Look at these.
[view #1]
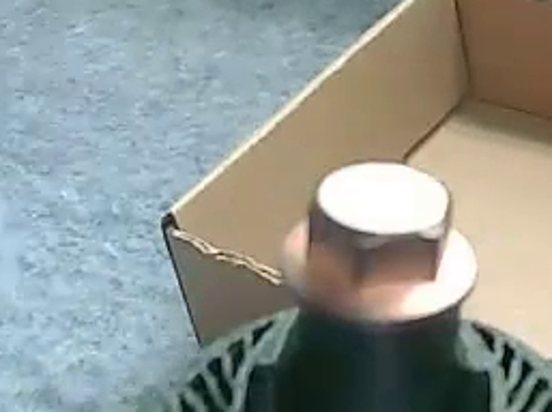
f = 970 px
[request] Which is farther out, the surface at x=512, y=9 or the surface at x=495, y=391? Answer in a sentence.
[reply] That's the surface at x=512, y=9.
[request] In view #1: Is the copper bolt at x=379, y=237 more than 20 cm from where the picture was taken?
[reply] No.
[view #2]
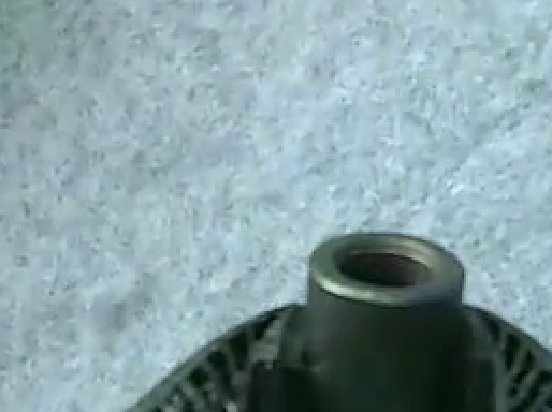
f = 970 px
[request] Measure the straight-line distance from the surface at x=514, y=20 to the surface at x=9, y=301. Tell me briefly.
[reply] roughly 13.8 cm
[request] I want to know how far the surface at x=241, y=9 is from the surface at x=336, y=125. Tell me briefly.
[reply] 4.1 cm or so.
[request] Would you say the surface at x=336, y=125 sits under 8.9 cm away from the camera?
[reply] No.
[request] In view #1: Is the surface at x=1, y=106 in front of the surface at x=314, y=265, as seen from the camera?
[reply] No.
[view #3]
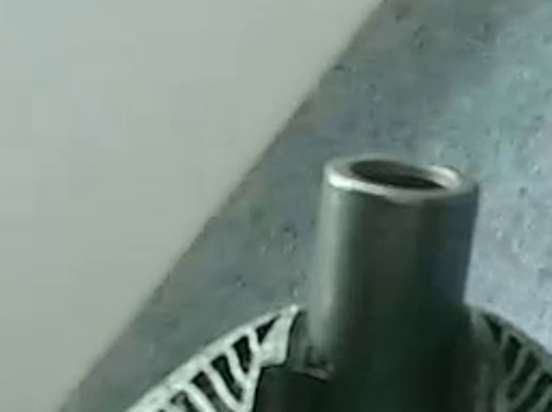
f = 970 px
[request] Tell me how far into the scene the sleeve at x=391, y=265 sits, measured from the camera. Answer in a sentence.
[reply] I'd say 10.5 cm.
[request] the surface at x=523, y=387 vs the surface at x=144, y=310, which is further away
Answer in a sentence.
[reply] The surface at x=144, y=310 sits farther back.
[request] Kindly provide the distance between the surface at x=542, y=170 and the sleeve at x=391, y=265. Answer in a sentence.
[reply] They're about 22.4 cm apart.
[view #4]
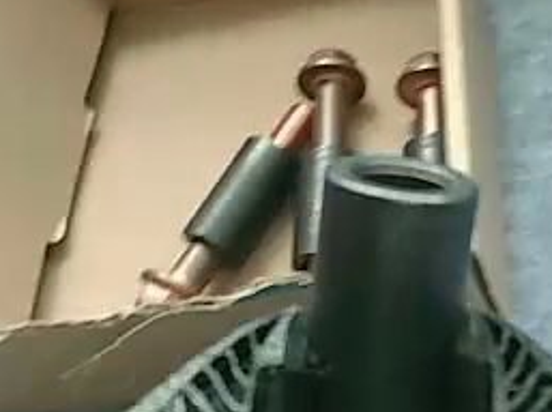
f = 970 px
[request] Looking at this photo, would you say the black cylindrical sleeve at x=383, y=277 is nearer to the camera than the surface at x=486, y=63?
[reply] Yes.
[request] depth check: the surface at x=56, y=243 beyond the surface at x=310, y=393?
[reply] Yes.
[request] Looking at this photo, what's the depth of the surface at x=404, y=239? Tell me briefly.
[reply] Somewhere near 10.4 cm.
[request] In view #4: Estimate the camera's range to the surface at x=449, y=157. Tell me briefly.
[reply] Somewhere near 20.3 cm.
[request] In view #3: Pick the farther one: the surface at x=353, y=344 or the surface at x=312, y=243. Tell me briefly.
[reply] The surface at x=312, y=243, I'd say.
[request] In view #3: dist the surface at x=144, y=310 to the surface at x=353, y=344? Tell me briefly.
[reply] Close to 37.6 cm.
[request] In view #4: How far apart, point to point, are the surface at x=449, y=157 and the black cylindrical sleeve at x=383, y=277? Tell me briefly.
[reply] Straight line: 10.2 cm.
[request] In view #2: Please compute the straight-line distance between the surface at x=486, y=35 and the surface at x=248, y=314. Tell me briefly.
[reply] Somewhere around 7.9 cm.
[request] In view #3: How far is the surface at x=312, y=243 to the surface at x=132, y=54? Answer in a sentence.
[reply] I'd say 11.7 cm.
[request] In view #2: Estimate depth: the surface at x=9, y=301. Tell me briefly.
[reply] Close to 24.9 cm.
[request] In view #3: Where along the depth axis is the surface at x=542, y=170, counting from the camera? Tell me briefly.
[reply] Maybe 31.6 cm.
